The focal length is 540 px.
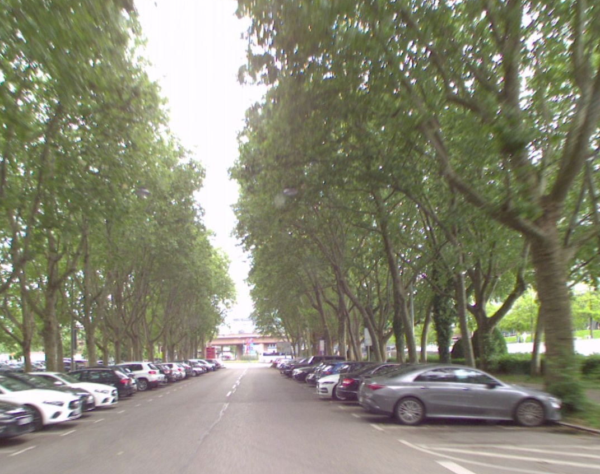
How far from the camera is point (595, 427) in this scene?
11.5 metres

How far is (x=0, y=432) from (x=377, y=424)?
315 inches

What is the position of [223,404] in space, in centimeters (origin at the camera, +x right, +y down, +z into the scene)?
(-256, 550, 1736)

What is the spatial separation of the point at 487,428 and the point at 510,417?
102 cm

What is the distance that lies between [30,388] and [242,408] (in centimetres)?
615

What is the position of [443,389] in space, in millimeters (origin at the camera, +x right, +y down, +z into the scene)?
(3306, 3498, 12523)

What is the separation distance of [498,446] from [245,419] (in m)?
6.14

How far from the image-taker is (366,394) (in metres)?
12.7

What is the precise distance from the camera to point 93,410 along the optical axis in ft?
56.0

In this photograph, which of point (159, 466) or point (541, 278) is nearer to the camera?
point (159, 466)

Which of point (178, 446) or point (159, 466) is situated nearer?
point (159, 466)

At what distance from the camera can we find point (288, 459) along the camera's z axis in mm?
7714

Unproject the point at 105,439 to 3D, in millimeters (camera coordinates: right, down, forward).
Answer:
(-3936, 3972, 10111)

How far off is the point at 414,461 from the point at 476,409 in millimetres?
5305

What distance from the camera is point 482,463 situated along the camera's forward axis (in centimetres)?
766

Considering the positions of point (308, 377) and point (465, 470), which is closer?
point (465, 470)

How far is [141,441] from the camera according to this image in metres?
9.71

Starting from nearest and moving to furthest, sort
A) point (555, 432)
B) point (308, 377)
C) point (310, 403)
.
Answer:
point (555, 432)
point (310, 403)
point (308, 377)

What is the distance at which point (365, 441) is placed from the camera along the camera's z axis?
9600 mm

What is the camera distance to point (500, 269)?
38574mm

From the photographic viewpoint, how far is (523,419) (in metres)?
12.4

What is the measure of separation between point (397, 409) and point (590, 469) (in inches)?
210

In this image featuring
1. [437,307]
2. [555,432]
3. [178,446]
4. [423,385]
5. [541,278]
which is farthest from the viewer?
[437,307]
